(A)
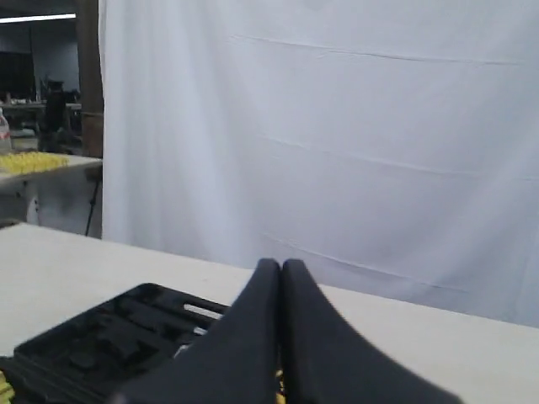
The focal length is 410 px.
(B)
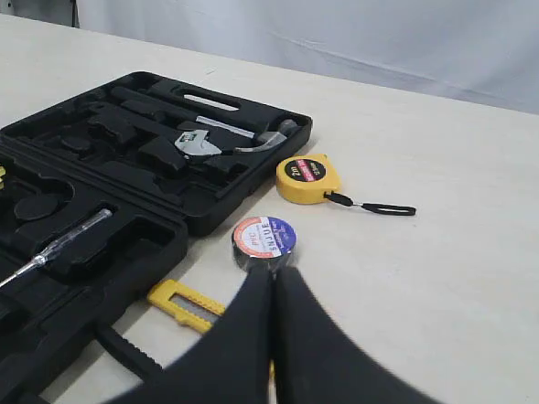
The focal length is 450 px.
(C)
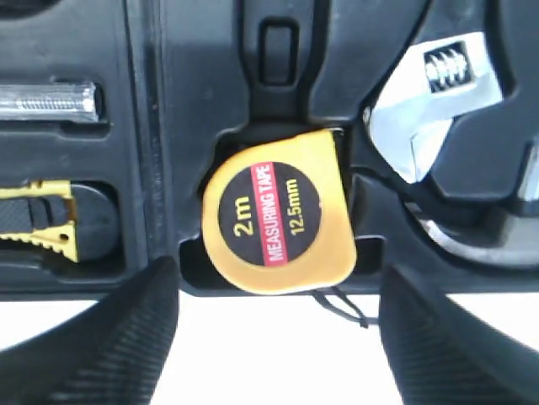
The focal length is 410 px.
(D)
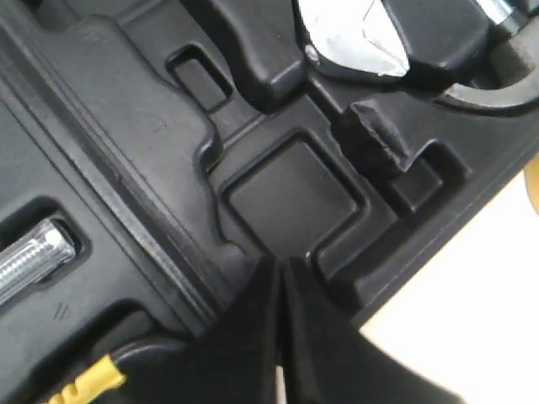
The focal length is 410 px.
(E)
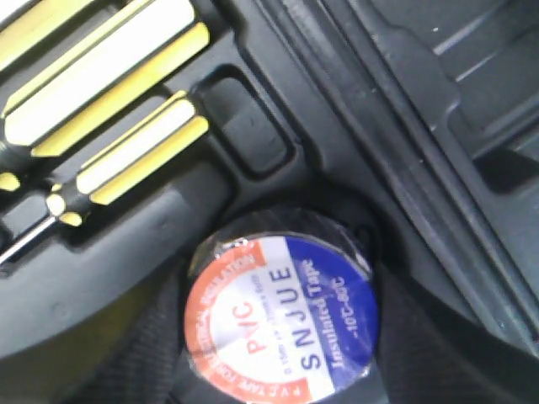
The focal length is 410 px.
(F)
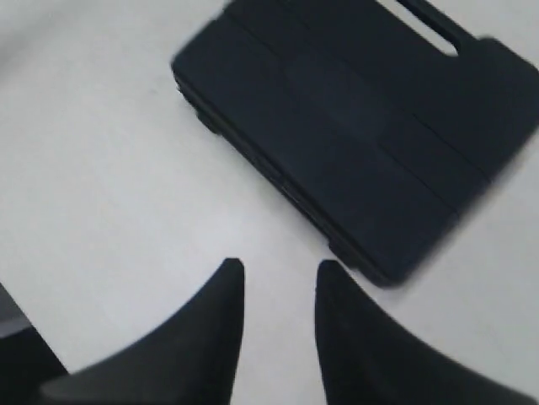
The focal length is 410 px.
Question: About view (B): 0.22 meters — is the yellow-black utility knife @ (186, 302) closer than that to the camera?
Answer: No

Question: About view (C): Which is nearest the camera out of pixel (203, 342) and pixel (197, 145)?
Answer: Pixel (197, 145) is nearer.

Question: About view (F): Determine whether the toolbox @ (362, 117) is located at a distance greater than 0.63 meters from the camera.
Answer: No

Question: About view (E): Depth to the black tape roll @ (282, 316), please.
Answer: Looks like 0.105 meters.

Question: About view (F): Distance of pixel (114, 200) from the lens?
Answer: Roughly 0.404 meters.

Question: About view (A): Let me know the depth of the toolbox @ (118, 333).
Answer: That's 0.496 meters.

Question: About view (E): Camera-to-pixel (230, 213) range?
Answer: The camera is 0.124 meters from pixel (230, 213).

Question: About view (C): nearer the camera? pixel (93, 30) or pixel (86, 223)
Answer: That would be pixel (93, 30).

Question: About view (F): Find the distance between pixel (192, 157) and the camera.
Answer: 0.426 meters, roughly.

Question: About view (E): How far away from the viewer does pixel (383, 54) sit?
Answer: I'd say 0.109 meters.

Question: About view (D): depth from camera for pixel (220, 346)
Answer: Looks like 0.071 meters.

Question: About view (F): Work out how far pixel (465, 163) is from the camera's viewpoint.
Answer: That's 0.347 meters.

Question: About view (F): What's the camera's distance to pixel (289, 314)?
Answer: Depth: 0.369 meters.

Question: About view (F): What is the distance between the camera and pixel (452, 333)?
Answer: Roughly 0.367 meters.

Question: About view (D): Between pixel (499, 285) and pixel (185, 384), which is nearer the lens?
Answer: Pixel (185, 384) is in front.

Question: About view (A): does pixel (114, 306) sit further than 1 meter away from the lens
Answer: No

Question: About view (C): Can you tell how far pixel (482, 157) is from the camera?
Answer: It's 0.175 meters away.

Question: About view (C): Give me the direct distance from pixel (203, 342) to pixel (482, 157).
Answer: Estimated: 0.168 meters.

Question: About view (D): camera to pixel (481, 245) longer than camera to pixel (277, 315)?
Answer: Yes

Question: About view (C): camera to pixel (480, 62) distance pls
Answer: That's 0.158 meters.

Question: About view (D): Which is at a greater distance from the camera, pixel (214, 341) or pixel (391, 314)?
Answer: My answer is pixel (391, 314).

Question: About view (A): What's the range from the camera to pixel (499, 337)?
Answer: Its depth is about 0.586 meters.

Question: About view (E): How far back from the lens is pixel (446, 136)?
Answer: It's about 0.112 meters away.

